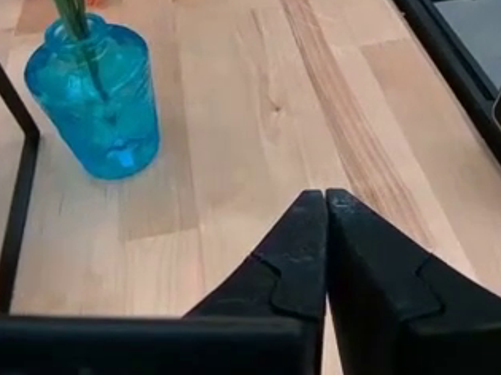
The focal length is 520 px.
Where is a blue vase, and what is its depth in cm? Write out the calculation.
Position in the image: (88, 73)
Opposite edges: (42, 105), (152, 89)
Span in the image = sqrt((152 - 42)**2 + (105 - 89)**2) = 111 px
Real span ~ 6.3 cm
Depth = focal length * real span / span in the image = 520 * 6.3 / 111 = 29.5 cm
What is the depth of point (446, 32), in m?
0.416
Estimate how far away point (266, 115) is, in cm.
36.7
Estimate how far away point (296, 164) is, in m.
0.335
